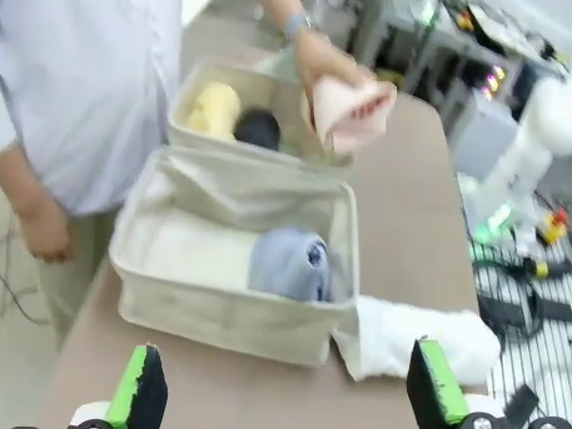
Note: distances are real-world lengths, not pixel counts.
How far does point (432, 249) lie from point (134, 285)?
528 millimetres

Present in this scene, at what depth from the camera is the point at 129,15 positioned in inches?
22.60

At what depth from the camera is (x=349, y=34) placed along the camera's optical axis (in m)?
3.138

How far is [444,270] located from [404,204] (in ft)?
0.511

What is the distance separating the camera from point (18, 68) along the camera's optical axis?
1.705 feet

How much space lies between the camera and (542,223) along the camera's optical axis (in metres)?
1.145

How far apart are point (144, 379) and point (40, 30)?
55.3cm

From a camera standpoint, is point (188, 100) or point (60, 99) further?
point (188, 100)

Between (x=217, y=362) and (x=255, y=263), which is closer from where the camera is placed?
(x=217, y=362)

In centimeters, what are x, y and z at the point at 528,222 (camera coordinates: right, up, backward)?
(63.8, -1.5, -107.8)

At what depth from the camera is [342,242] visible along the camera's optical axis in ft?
1.938

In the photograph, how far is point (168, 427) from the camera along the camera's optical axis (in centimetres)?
47.2

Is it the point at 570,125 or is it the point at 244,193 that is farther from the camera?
the point at 570,125

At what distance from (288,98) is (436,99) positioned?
2.150 meters

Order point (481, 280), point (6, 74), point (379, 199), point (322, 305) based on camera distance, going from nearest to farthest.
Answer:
point (322, 305)
point (6, 74)
point (379, 199)
point (481, 280)

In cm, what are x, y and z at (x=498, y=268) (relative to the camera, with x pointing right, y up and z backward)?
(51.7, -12.7, -101.4)

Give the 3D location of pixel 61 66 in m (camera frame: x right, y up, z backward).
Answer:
(-0.305, 0.205, -0.548)

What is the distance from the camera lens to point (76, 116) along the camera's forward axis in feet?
1.991

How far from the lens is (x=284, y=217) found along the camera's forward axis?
0.678 meters

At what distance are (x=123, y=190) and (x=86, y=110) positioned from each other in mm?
191

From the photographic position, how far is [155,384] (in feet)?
0.416

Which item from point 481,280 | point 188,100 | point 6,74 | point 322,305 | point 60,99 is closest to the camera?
point 322,305

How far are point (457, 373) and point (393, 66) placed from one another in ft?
8.457
